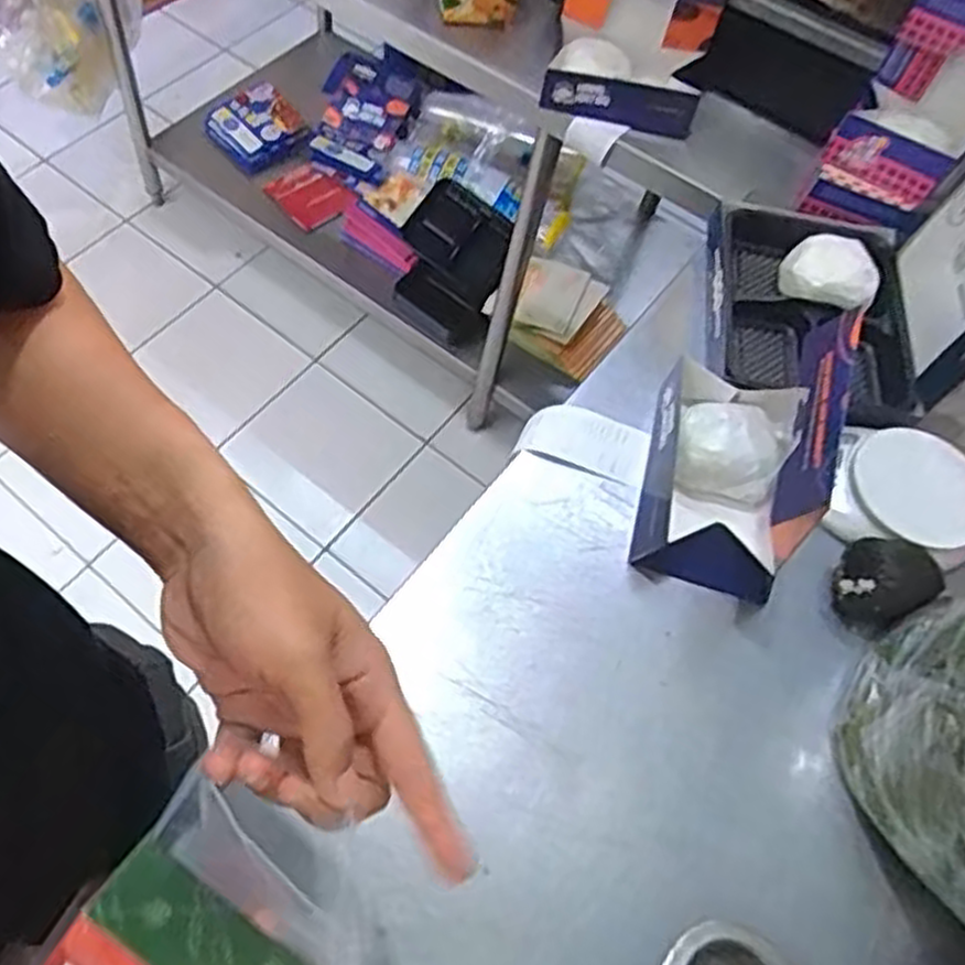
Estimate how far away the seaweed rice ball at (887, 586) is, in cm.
63.8
